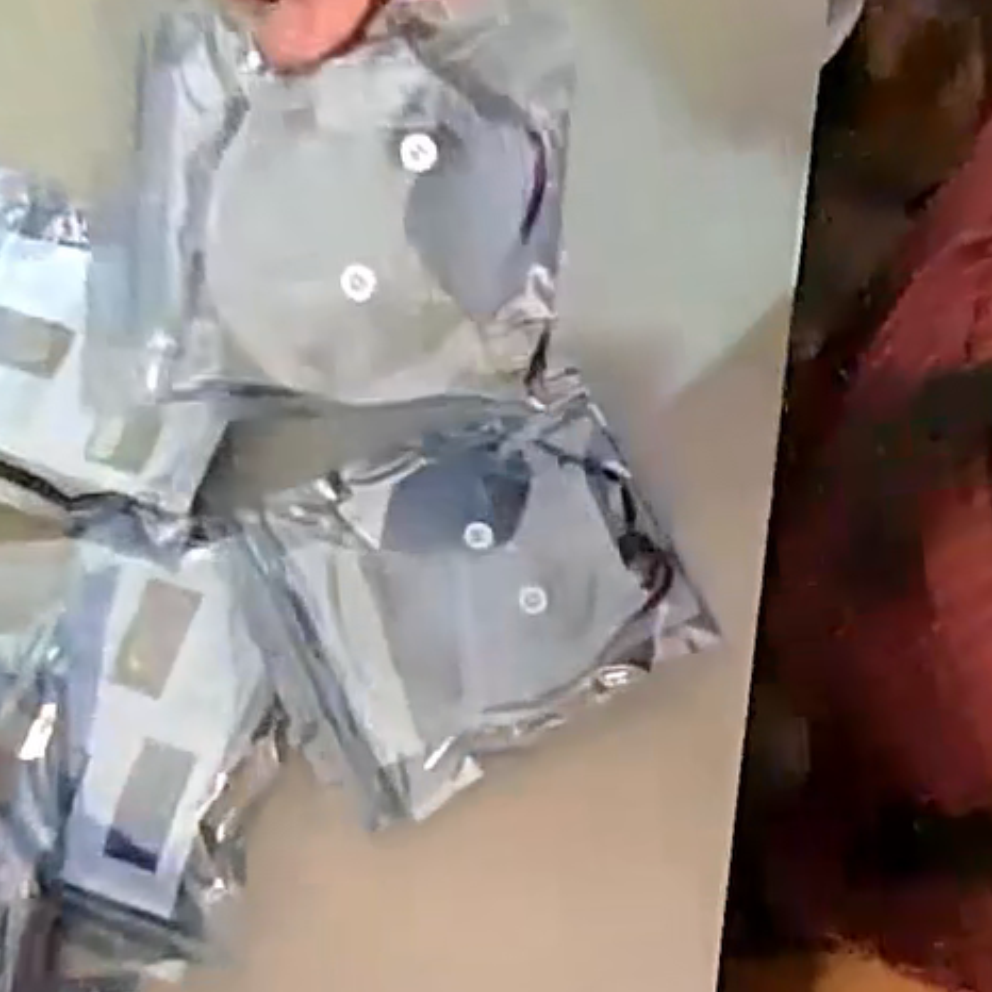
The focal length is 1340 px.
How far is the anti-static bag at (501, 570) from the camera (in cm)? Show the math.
Edges: (262, 411), (471, 785)
Real size ≈ 15.3 cm
Size in the image = √((471 - 262)² + (785 - 411)²) = 428 px
Distance from the camera = focal length × real size / size in the image = 1340 × 15.3 / 428 = 47.9 cm
